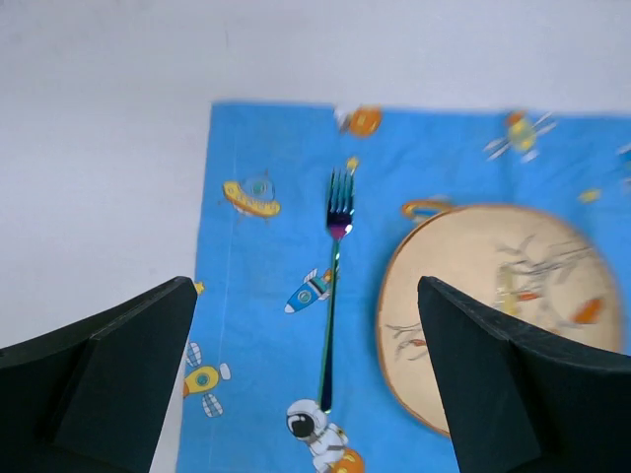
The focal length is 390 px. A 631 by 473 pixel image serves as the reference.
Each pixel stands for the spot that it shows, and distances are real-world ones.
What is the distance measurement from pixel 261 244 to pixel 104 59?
0.817 feet

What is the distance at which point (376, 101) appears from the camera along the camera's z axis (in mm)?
361

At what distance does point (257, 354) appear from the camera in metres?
0.340

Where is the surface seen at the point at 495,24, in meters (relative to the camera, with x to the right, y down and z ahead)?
(0.170, -0.209, 0.365)

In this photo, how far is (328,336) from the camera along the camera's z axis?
1.110ft

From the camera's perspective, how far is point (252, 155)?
0.361m

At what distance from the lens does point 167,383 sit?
123 millimetres

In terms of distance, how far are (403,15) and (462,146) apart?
143 mm

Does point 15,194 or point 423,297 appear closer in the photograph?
point 423,297

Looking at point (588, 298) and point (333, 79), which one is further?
point (333, 79)

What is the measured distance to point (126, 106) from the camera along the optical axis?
0.374m

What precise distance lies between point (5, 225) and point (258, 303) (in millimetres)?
259

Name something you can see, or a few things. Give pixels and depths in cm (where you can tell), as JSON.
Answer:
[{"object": "round tan bird-painted plate", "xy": [494, 302]}, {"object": "iridescent metal fork", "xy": [332, 296], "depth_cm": 34.2}]

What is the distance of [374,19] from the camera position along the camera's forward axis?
1.220ft

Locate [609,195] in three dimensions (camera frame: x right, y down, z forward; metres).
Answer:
(0.259, -0.041, 0.339)

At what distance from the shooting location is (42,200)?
0.368 meters

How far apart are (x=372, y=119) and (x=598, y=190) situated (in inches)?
8.34
